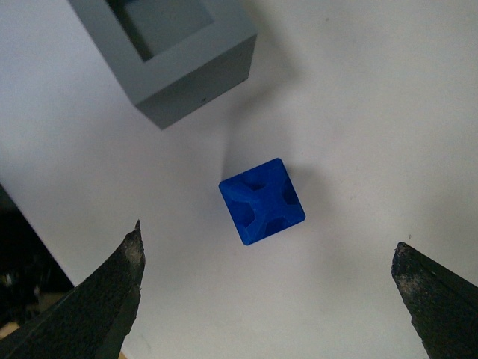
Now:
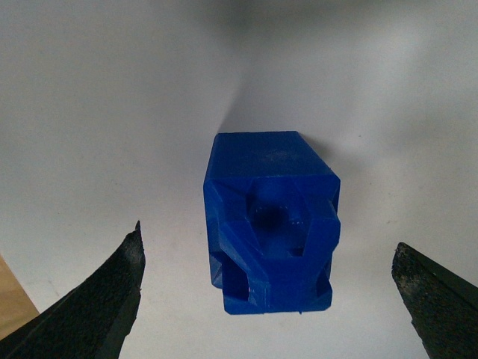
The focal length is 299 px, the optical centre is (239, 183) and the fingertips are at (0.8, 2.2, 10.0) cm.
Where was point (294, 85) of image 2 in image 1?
[252, 142]
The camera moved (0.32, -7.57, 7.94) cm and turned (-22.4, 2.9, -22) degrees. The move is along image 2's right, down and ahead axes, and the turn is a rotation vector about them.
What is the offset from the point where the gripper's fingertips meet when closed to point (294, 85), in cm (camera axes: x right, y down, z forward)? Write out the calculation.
Match in image 1: (252, 142)
Lens distortion: small
Without the rotation = (252, 142) rotated by (22.4, -2.9, 22) degrees = (279, 19)
Parallax in y = 19 - 85 = -66 px
Pixels from centre = 19 - 183 = -164 px
Depth = (focal length × move down - pixels from centre × move ahead) / parallax = (299 × (-7.57) - (-164) × 7.94) / (-66) = (-2263.43 - (-1302.16)) / (-66) = -961.27 / (-66) = 14.6 cm
Right of the camera = (x - centre x) × depth / focal length = (294 - 239) × 14.6 / 299 = 2.7 cm
Down from the camera = (y - centre y) × depth / focal length = (85 - 183) × 14.6 / 299 = -4.8 cm
Offset = (right, down, depth) - fingertips = (2.7, -4.8, 14.6) - (0.8, 2.2, 10.0) = (1.9, -7.0, 4.6) cm
Between the fingers? no
